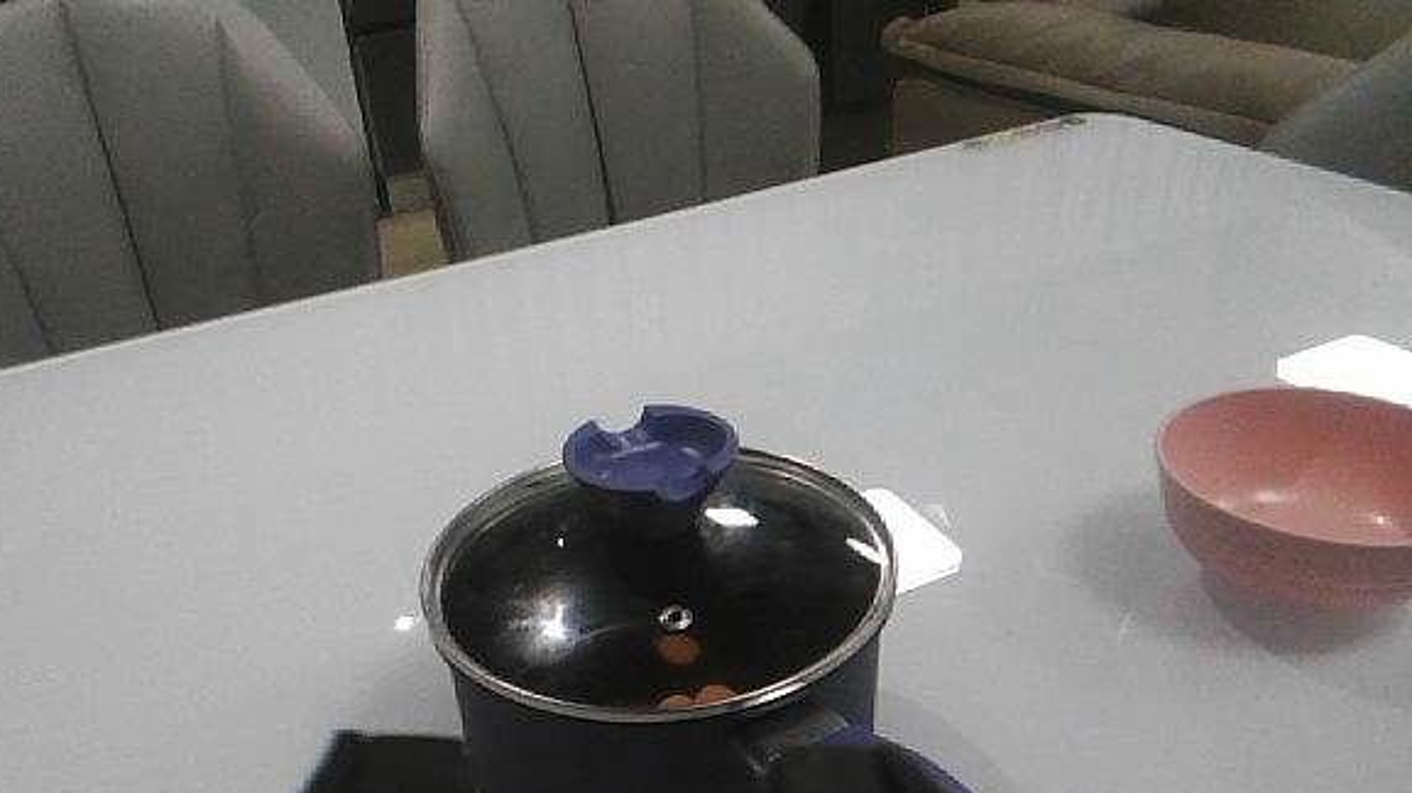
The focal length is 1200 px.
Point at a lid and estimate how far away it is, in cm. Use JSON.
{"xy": [615, 588], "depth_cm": 41.9}
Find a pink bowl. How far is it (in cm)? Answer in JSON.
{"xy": [1283, 478], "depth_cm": 56.2}
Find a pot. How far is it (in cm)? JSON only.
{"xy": [659, 610], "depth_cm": 40.3}
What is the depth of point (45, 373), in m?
0.843
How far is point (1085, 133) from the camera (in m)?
1.105
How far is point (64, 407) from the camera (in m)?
0.791
